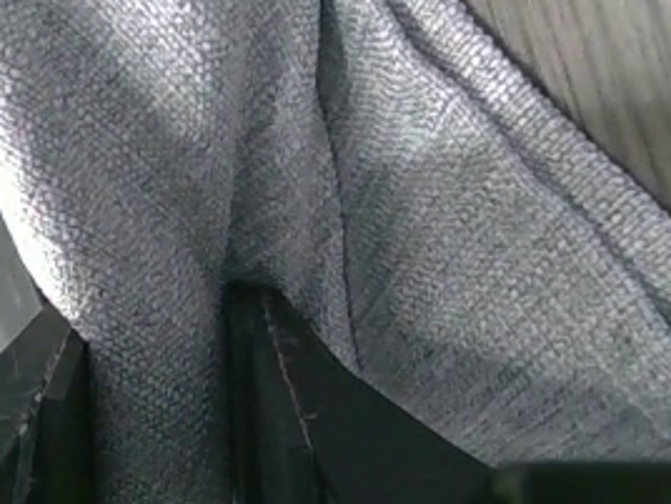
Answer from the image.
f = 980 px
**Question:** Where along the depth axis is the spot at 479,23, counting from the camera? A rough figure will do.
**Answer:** 11cm

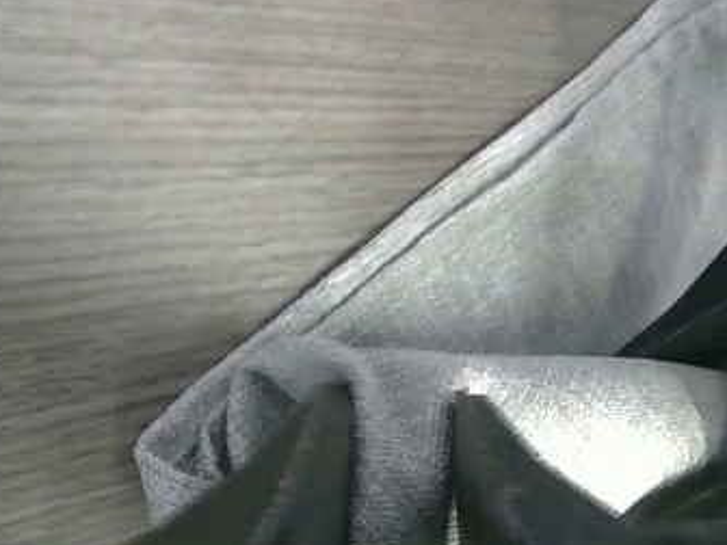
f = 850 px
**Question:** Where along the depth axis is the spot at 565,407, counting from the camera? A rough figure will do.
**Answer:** 17cm

